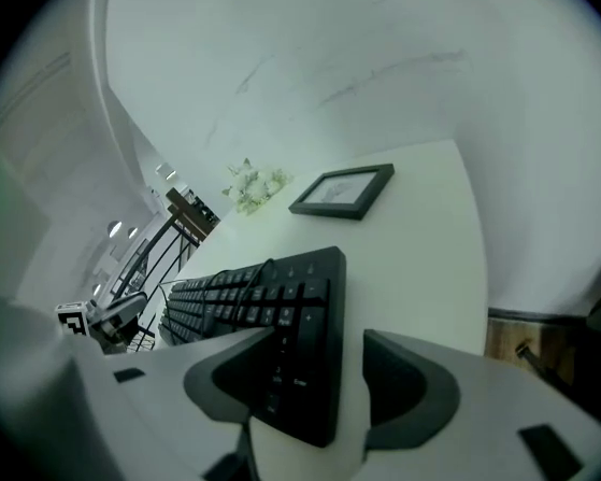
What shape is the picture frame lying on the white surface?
The picture frame is rectangular.
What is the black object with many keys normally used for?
It is normally used for typing text and commands into a computer.
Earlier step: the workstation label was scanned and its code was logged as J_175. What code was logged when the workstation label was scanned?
J_175
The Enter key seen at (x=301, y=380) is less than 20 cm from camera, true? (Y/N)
Y.
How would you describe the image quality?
Slightly blurry, with wide-angle distortion and a greenish tint
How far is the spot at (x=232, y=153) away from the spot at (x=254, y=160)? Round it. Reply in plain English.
I'd say 11 cm.
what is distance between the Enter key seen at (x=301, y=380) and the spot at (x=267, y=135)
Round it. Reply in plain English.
About 51 cm, straight-line.
